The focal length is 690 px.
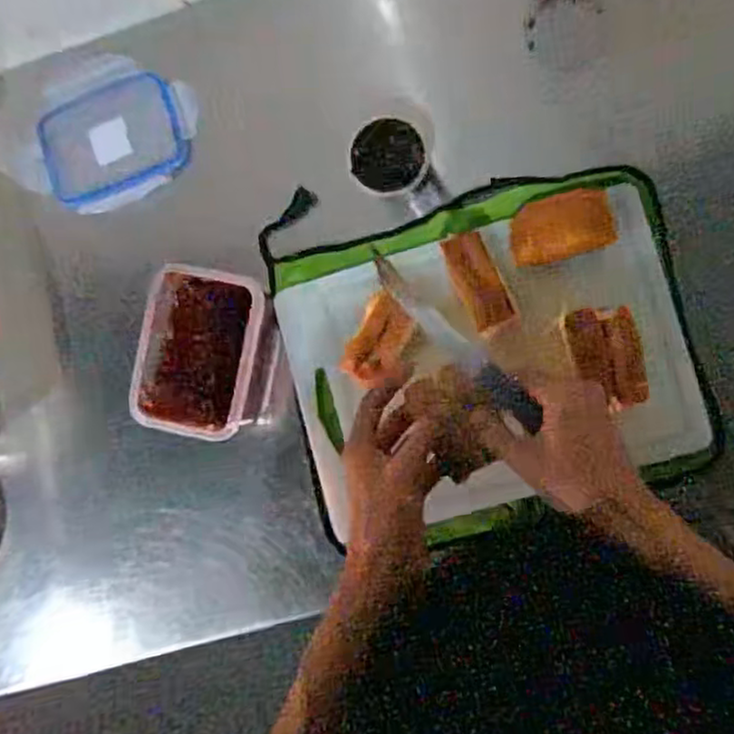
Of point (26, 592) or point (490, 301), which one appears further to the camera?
point (26, 592)

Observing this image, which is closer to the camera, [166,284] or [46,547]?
[166,284]

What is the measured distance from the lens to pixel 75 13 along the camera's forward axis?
71.7cm

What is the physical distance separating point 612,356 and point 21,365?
0.60 m

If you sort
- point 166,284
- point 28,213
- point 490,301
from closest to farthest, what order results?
point 490,301 < point 166,284 < point 28,213

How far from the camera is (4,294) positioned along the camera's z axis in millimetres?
773

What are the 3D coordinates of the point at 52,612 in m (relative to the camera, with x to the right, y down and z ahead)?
(-0.320, 0.255, 0.789)

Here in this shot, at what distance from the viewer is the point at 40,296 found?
773 mm

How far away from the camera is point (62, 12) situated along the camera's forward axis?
716 mm

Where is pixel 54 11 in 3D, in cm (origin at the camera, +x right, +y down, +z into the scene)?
(-29.5, -34.7, 71.5)

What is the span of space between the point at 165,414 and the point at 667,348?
0.46 metres

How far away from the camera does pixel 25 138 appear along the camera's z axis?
0.75 meters

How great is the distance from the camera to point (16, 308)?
774mm

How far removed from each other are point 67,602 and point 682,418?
649 mm

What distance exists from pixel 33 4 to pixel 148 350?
0.35m

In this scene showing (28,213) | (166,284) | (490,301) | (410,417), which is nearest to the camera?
(410,417)

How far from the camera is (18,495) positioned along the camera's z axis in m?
0.78

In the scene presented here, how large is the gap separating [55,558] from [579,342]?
23.25 inches

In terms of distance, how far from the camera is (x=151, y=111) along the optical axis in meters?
0.71

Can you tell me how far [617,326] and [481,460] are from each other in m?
0.16

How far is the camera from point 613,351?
524mm

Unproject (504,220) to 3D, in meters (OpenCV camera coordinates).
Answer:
(0.124, -0.131, 0.595)
